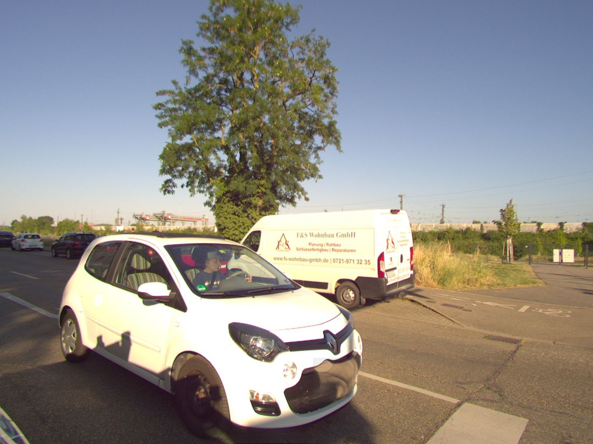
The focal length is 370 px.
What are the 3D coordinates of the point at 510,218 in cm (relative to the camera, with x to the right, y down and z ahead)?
(1894, -28, 3383)

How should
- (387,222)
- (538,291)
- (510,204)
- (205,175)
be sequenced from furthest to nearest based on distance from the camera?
(510,204) > (205,175) > (538,291) > (387,222)

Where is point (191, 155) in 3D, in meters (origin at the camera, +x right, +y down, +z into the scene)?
(-6.64, -4.10, 23.04)

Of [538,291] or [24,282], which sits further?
[538,291]

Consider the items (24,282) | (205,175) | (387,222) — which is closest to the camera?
(387,222)

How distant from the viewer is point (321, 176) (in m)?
22.4

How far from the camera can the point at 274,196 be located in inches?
878

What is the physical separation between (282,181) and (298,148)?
1994 millimetres

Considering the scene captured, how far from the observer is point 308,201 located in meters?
22.3

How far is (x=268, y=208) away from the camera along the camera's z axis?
22.1 metres

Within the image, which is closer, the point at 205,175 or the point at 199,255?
the point at 199,255

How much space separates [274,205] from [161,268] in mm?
16643

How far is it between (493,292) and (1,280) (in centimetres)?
1545

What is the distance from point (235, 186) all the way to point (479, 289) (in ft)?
41.4

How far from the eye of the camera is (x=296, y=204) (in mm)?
25862

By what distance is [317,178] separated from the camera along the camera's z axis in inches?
874

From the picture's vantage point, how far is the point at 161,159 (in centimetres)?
1919

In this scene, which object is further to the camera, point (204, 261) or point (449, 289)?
point (449, 289)

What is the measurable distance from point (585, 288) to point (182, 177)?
2068cm

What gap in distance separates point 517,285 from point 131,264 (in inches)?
585

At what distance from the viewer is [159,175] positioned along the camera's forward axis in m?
22.1

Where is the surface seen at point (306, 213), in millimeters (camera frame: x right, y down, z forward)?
(282, -237, 10529)

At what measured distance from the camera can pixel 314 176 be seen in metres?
21.8
